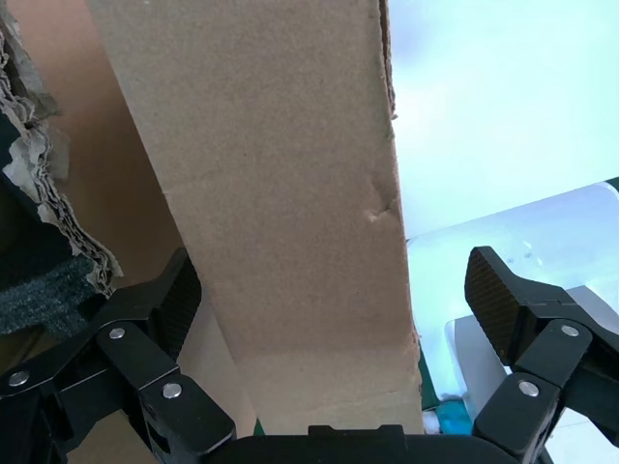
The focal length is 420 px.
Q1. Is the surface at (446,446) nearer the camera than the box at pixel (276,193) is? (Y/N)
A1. Y

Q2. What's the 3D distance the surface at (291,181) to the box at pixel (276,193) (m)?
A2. The distance is about 0.005 m.

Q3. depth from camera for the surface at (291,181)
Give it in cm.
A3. The surface at (291,181) sits about 10.4 cm away.

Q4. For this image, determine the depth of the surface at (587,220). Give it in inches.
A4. It's 37.6 in away.

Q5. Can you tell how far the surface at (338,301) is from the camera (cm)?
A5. Close to 11.9 cm.

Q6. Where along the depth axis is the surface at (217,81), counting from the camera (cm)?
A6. 9.4 cm.

